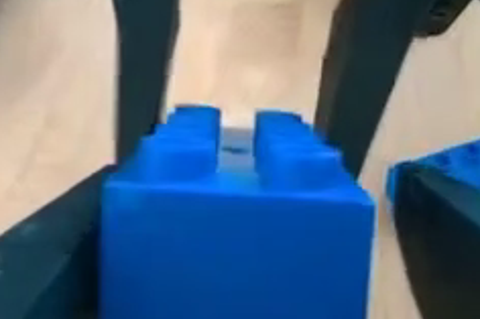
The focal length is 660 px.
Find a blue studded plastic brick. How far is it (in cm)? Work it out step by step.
Pixel: (236, 224)
Edge pixels: (103, 219), (373, 239)
Size in the image = √((373 - 103)² + (239 - 219)²) = 271 px
Real size ≈ 3.2 cm
Distance from the camera = focal length × real size / size in the image = 660 × 3.2 / 271 = 7.8 cm
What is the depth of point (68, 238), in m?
0.078
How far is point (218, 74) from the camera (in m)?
0.390
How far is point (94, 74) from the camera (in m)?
0.402
